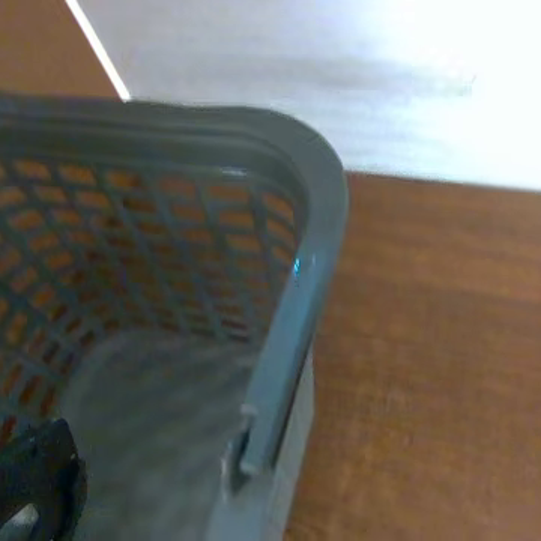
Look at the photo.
Along where the gripper points, the separation between its tips and the grey basket at pixel <308, 196> is 14.4 cm.
The side offset from the fingertips to the grey basket at pixel <308, 196> works out to 0.5 cm to the left.
